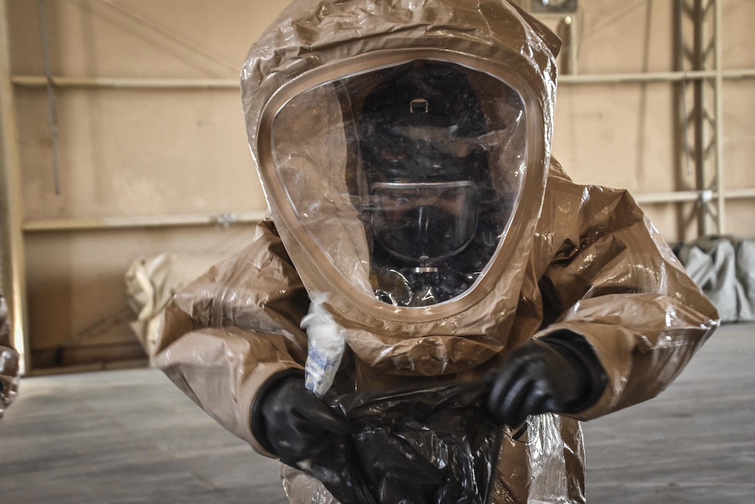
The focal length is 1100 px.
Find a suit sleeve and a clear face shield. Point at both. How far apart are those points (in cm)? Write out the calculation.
Suit sleeve: at (620, 292), depth: about 171.1 cm
Clear face shield: at (404, 175), depth: about 173.4 cm
Difference in the image plane: about 38.2 cm
Depth difference = 173.4 - 171.1 = 2.3 cm
Distance = sqrt(difference in the image plane^2 + depth difference^2) = sqrt(38.2^2 + 2.3^2) = 38.3 cm
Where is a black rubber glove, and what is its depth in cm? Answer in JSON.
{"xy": [545, 380], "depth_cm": 148.5}
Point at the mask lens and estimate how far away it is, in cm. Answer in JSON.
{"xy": [423, 219], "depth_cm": 172.5}
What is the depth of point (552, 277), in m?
1.754
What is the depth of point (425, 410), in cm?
159.8
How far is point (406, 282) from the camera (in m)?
1.735
